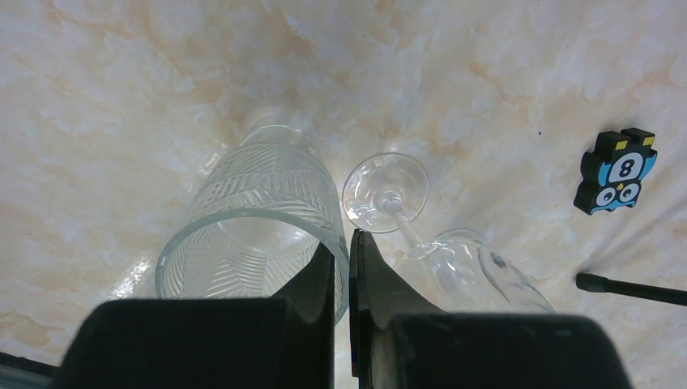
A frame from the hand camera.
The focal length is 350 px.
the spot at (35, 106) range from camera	0.199 meters
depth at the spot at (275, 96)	0.222 meters
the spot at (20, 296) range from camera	0.251 meters
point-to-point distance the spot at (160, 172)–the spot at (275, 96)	0.092 meters
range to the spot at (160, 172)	0.230 meters
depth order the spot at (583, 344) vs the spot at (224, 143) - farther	the spot at (224, 143)
